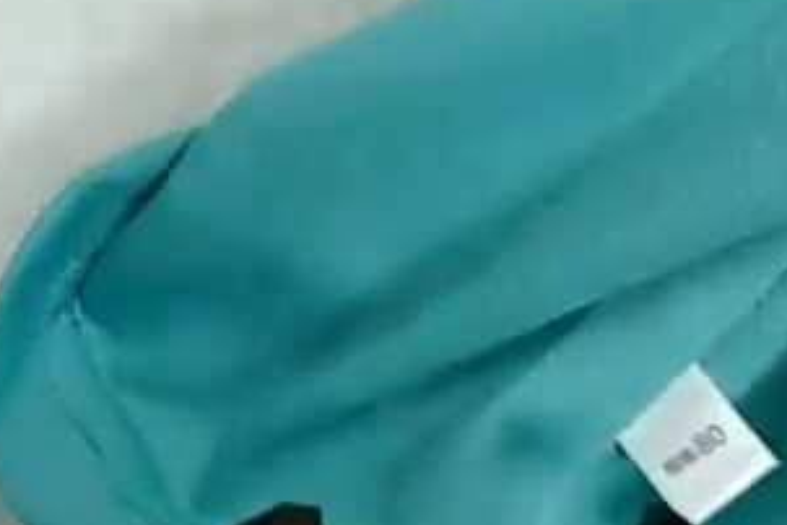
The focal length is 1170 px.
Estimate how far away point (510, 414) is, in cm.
16.1
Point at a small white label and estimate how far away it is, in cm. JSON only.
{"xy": [699, 445], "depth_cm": 16.6}
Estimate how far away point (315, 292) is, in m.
0.159
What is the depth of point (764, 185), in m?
0.142
